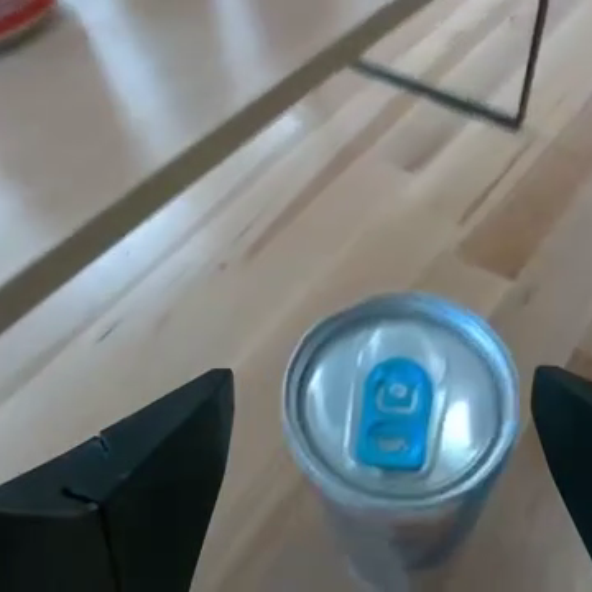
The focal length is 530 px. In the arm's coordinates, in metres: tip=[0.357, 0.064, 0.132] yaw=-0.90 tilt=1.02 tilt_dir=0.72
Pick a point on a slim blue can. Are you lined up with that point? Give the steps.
Slim blue can: pixel (403, 418)
Spot straight below the gripper: (388, 399)
Gap right in the picture ≈ 0.003 m
Gap up in the picture ≈ -0.004 m
Picture right, in the arm's axes = (cos(yaw), sin(yaw)) = (cos(-0.90), sin(-0.90)) = (0.622, -0.783)
Picture up, in the arm's axes = (-sin(yaw), cos(yaw)) = (0.783, 0.622)
Move = gap right · picture right + gap up · picture up = 0.003 · (0.622, -0.783) + (-0.004) · (0.783, 0.622) = (-0.001, -0.005) m
Goal = tip + move = (0.357, 0.064) + (-0.001, -0.005) = (0.356, 0.059) m
Distance to move = √((-0.001)² + (-0.005)²) = 0.005 m
Lined up (within 0.02 m)? 0.005 < 0.02, so yes
